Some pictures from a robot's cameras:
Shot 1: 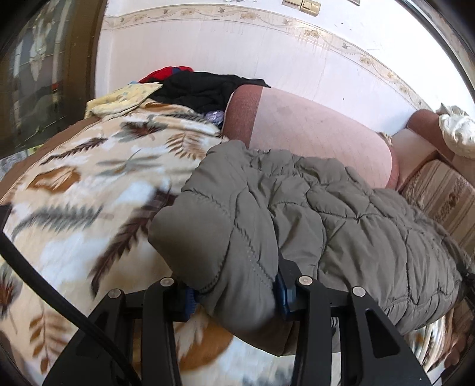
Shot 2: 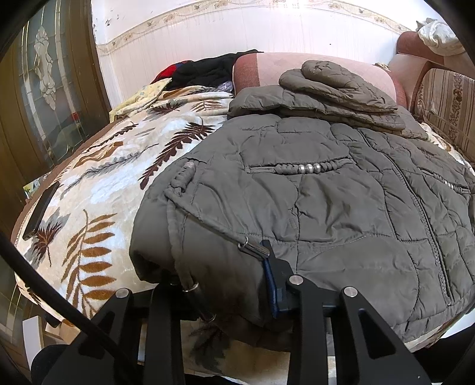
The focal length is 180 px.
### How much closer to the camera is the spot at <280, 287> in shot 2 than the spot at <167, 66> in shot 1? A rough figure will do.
58 cm

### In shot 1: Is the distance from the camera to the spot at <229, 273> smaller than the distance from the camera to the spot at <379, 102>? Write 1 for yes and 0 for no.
1

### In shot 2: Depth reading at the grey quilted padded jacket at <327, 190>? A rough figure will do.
15 cm

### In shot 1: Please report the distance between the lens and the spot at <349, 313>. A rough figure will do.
6 cm

